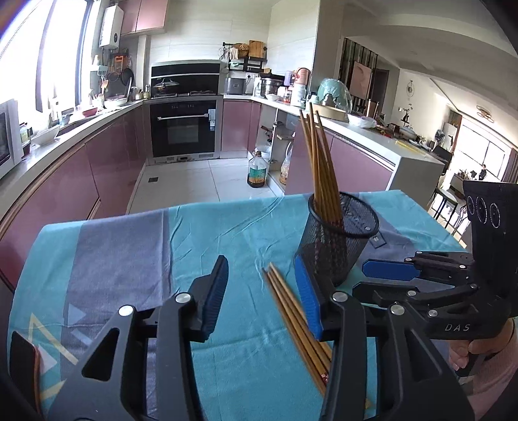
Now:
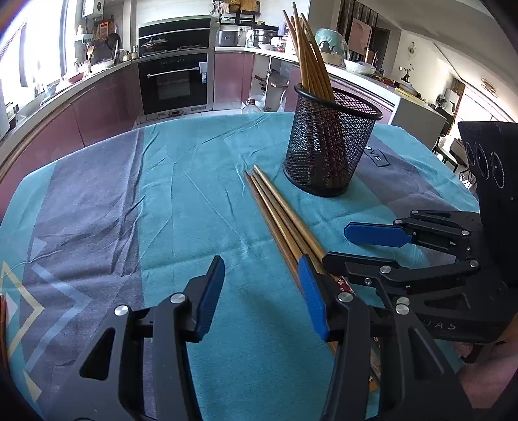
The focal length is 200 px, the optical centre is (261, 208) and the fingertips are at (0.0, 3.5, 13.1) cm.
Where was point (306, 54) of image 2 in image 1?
[319, 165]
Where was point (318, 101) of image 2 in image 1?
[329, 227]
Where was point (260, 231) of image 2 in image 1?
[277, 322]
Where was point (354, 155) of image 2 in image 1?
[353, 256]
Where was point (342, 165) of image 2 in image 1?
[342, 262]
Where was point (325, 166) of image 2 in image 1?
[329, 266]
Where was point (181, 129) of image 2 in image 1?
[203, 216]
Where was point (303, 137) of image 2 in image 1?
[312, 240]
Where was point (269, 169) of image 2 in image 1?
[282, 265]
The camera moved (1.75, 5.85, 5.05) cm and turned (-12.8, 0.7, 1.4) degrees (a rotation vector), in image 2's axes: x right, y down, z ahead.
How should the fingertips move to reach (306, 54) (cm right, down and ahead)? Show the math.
In image 1: (319, 165)
Lens distortion: too large to triangulate
Estimated depth ≈ 15.8 cm
Right of the camera ≈ 4.7 cm
Down from the camera ≈ -16.1 cm
Offset = (right, down, depth) - fingertips = (4.7, -16.1, 15.8) - (0.0, 3.5, 13.1) = (4.7, -19.6, 2.7) cm
If I closed now, would that point be between the fingertips? no
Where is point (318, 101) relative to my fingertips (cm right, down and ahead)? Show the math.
In image 1: (329, 227)
Lens distortion: too large to triangulate
Estimated depth ≈ 13.7 cm
Right of the camera ≈ 4.6 cm
Down from the camera ≈ -8.5 cm
Offset = (right, down, depth) - fingertips = (4.6, -8.5, 13.7) - (0.0, 3.5, 13.1) = (4.6, -12.0, 0.6) cm
If I closed now, would that point be between the fingertips? no
